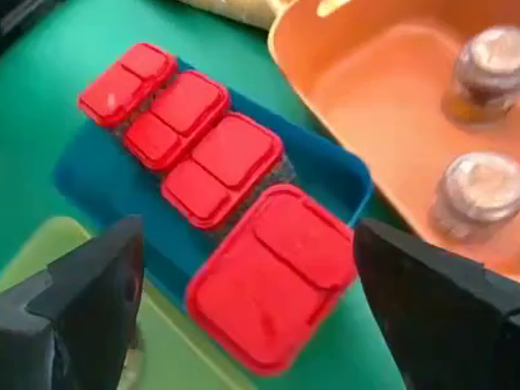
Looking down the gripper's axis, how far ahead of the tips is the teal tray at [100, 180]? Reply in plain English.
20 cm along the approach axis.
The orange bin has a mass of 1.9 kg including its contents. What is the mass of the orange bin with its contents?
1.9 kg
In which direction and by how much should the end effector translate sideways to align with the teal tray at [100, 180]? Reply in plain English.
Approximately 10 cm left.
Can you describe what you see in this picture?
A dark gripper is over a green surface with containers with red lids in and over a blue tray, an orange bin holding small jars, and part of a light green tray.
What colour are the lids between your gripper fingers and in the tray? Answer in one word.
Red
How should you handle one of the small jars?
Grip it gently around its sides and keep it upright.
